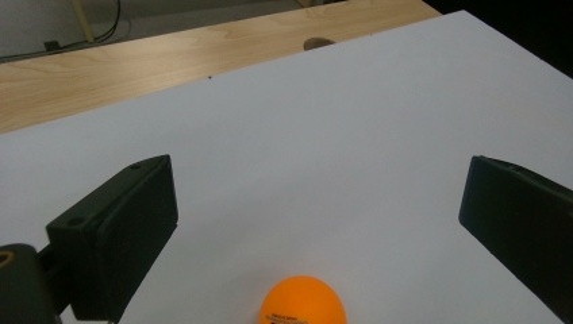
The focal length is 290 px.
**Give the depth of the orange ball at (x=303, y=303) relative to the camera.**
4.9 in.

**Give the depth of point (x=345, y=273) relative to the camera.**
6.8 in.

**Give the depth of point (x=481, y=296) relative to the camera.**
7.0 in.

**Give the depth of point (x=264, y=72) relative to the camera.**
10.4 in.

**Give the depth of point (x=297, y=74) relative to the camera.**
10.7 in.

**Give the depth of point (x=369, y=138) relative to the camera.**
9.4 in.

